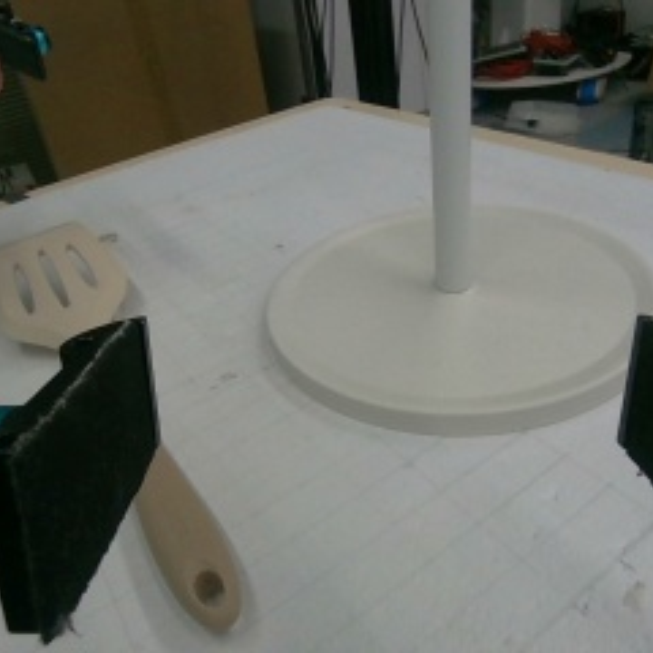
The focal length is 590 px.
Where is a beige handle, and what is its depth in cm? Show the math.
Position in the image: (189, 542)
Endpoints: (156, 556), (220, 525)
Size in the image = √((220 − 156)² + (556 − 525)²) = 71 px
Real size ≈ 2.4 cm
Depth = focal length × real size / size in the image = 590 × 2.4 / 71 = 19.9 cm
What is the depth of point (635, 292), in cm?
29.6
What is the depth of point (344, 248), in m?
0.378
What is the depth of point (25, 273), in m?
0.381
